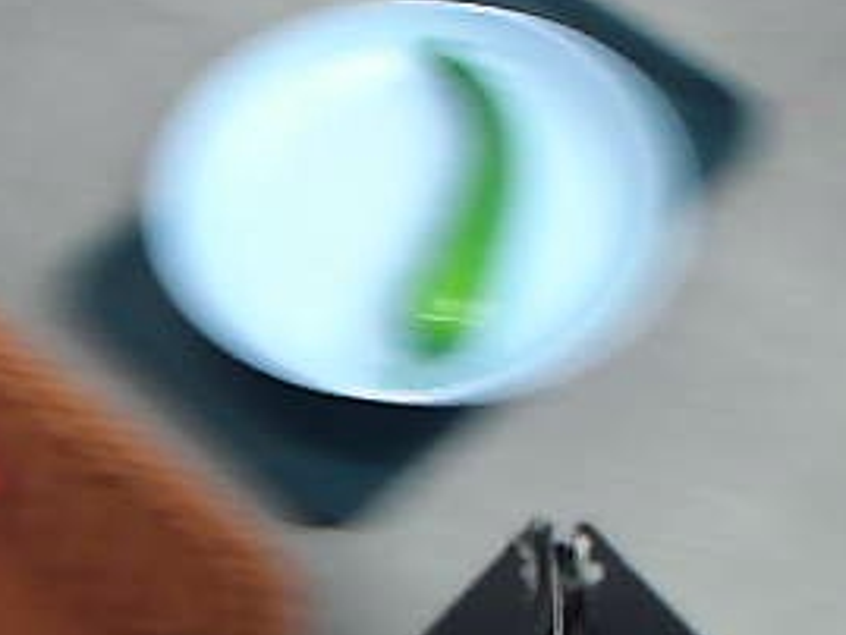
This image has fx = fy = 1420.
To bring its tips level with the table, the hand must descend 35.3 cm.
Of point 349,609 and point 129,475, point 129,475 is higher.
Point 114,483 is 5.1 cm above the table.
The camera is 47.8 cm above the table.
